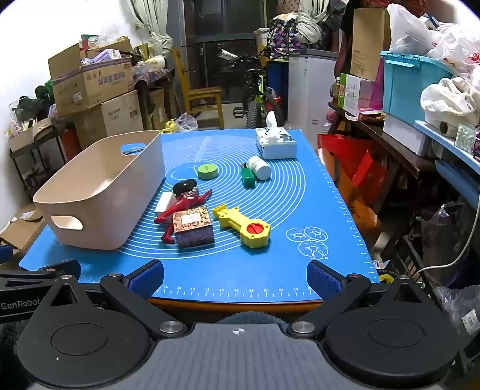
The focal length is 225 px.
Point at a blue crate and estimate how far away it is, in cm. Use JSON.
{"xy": [411, 83], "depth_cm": 51.8}
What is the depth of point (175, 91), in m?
1.976
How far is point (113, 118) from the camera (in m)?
1.059
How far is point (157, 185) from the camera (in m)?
0.484
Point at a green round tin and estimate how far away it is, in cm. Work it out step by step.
Pixel: (207, 171)
Endpoints: (196, 171), (218, 171)
Apparent span = 218 - 196 = 22 px
Physical span ≈ 5.3 cm
Distance = focal length × physical span / apparent span = 225 × 5.3 / 22 = 54.2 cm
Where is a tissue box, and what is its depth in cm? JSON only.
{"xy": [275, 142], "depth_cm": 56.8}
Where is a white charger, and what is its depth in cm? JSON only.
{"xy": [164, 202], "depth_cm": 38.9}
